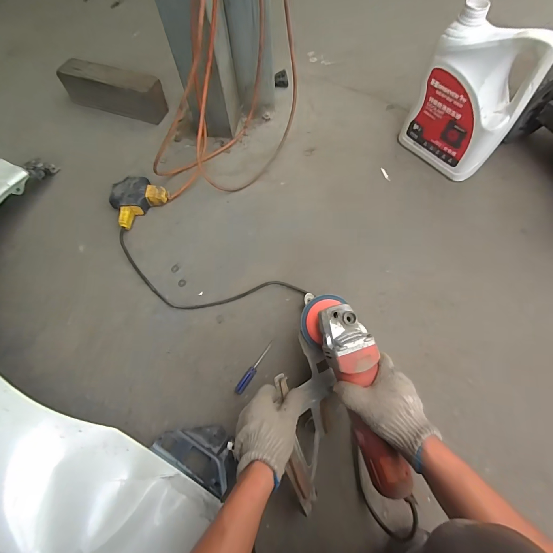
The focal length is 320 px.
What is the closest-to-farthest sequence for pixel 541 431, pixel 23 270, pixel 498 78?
pixel 541 431 < pixel 498 78 < pixel 23 270

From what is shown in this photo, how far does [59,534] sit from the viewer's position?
1.440 feet

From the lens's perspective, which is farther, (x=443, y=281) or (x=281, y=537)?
(x=443, y=281)

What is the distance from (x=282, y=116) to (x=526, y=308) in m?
0.755

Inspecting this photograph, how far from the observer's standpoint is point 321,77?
94.3 cm

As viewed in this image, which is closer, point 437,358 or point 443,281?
point 437,358

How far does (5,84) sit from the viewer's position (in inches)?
39.66

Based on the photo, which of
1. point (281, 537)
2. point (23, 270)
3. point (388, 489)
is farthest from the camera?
point (23, 270)

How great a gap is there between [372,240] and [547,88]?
1.550 ft

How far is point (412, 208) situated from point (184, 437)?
70.2cm

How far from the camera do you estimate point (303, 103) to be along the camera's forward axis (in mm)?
900

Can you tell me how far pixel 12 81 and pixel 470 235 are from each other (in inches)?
56.37

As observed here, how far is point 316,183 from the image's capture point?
0.792 metres

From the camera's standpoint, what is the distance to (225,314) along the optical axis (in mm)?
668

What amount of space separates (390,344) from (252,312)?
0.292 meters

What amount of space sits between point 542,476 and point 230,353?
0.566m

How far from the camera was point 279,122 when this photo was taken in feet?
2.887

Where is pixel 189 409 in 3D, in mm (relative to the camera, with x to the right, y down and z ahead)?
(-164, 248, 592)

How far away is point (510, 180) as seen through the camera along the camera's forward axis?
756 mm

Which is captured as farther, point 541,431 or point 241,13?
point 241,13

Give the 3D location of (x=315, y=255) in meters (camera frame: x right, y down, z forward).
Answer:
(0.088, -0.047, 0.721)

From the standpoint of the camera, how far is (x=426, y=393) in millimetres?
607

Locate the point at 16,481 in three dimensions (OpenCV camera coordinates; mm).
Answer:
(-384, 303, 467)
